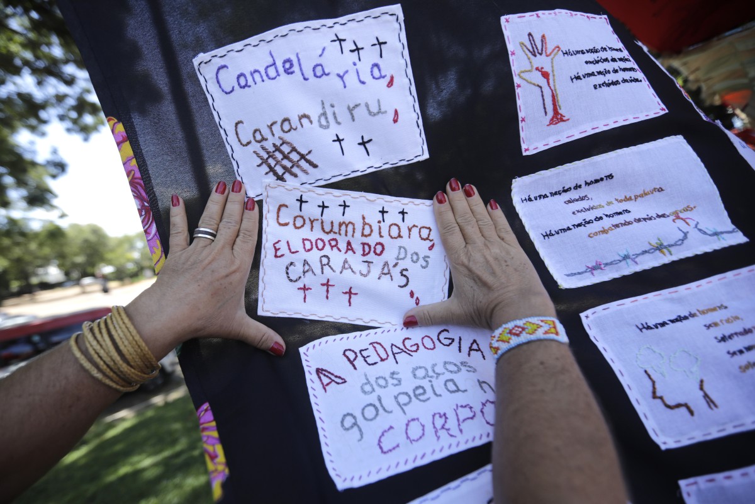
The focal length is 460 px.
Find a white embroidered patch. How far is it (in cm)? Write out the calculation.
Pixel: (316, 101)
Edge pixels: (214, 112), (415, 89)
Apparent span = sqrt((415 - 214)^2 + (112 - 89)^2) = 202 px
Real span ≈ 22.4 cm
Distance from the camera = focal length * real span / apparent span = 460 * 22.4 / 202 = 51.0 cm
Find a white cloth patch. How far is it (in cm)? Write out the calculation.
Pixel: (622, 213)
Edge pixels: (525, 224), (720, 201)
Apparent span = sqrt((720 - 525)^2 + (224 - 201)^2) = 196 px
Real span ≈ 22.1 cm
Distance from the camera = focal length * real span / apparent span = 460 * 22.1 / 196 = 51.9 cm
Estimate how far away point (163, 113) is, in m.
0.485
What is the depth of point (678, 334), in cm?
45.9
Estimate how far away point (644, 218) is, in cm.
51.1
